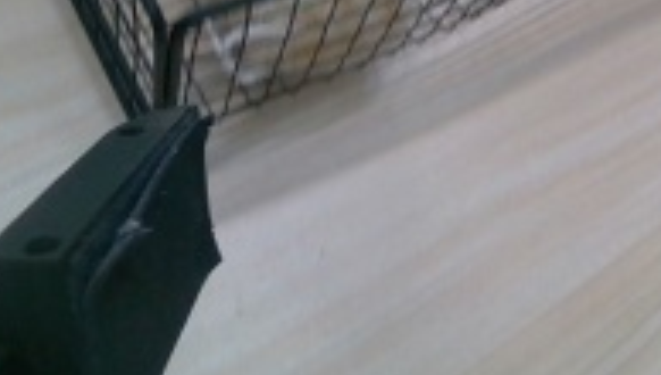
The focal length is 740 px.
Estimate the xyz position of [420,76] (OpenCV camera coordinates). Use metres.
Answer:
(0.033, -0.040, 0.261)

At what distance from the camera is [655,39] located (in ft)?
0.97

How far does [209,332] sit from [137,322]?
139 mm

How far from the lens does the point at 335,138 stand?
0.24m

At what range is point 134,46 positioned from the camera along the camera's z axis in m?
0.22

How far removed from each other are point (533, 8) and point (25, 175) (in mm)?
192

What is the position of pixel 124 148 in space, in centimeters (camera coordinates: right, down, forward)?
(-2.3, -0.5, 8.6)

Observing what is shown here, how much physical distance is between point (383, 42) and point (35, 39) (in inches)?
4.31

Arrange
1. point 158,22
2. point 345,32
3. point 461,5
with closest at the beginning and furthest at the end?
point 158,22
point 345,32
point 461,5

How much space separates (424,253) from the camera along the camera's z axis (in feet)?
0.78

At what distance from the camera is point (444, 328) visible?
0.23m

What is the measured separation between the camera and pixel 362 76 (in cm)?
25.6

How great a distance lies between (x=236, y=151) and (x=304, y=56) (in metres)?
0.04

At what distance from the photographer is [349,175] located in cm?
24.2

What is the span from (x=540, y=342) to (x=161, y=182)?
7.18 inches

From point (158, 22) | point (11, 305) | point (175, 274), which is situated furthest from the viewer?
point (158, 22)

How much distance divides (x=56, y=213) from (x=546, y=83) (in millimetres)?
231

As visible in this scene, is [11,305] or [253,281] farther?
[253,281]

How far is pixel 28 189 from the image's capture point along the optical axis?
0.715 feet

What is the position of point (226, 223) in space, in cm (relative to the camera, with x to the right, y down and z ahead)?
(-3.0, 1.0, 22.7)

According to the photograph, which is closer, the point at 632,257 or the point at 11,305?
the point at 11,305

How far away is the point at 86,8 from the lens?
0.23 m
